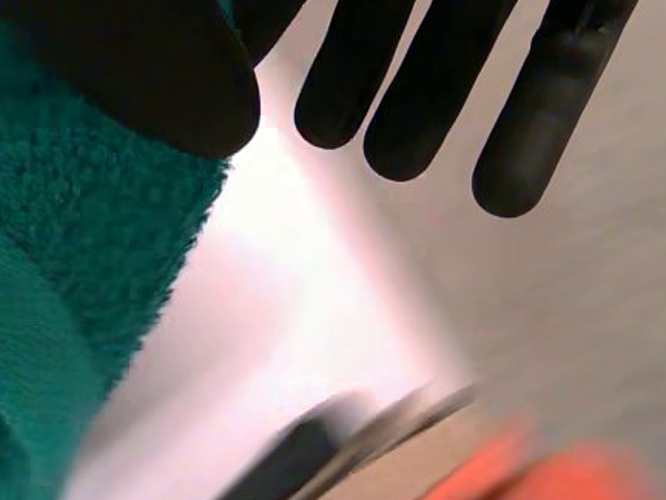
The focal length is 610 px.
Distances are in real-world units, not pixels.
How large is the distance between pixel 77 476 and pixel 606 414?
1.676ft

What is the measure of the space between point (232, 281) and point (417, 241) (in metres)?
0.270

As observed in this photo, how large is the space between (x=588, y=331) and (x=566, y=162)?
16.6 cm

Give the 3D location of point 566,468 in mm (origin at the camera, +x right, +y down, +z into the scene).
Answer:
(112, 104, 302)

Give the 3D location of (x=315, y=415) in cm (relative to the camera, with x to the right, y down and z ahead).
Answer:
(-1.2, 11.5, 43.5)

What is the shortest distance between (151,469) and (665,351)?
1.564 ft

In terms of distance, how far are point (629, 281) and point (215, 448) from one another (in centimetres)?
41.4

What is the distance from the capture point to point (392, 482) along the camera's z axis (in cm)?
26.0

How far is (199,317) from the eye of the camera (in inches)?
15.51

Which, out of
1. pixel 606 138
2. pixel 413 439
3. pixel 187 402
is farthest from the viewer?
pixel 606 138

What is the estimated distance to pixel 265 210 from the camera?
0.512 m

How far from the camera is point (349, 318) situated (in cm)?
53.5

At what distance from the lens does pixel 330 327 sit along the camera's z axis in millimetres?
506

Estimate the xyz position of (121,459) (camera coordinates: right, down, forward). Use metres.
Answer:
(-0.105, 0.103, 0.307)

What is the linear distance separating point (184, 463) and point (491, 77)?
43.2 centimetres

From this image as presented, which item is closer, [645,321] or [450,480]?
[450,480]

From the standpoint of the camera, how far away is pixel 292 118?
2.072ft

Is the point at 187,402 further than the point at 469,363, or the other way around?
the point at 469,363

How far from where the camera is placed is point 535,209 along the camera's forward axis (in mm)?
589

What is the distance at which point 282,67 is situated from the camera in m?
0.658

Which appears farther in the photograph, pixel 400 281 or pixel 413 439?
pixel 400 281

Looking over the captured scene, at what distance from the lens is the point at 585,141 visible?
1.813 ft

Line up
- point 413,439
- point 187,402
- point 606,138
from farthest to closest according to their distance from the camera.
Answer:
point 606,138, point 187,402, point 413,439
